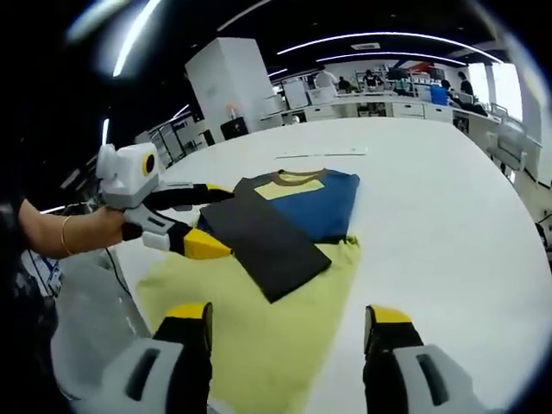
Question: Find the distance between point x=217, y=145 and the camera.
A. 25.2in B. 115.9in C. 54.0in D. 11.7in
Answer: C

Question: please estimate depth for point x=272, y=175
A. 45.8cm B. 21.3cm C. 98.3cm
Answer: A

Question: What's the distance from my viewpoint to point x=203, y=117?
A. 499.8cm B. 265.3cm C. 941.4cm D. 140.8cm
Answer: B

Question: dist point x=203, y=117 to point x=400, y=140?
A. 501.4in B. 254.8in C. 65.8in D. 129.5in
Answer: D

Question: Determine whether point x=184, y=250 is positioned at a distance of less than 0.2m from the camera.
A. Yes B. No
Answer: A

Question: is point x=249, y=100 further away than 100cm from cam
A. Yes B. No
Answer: A

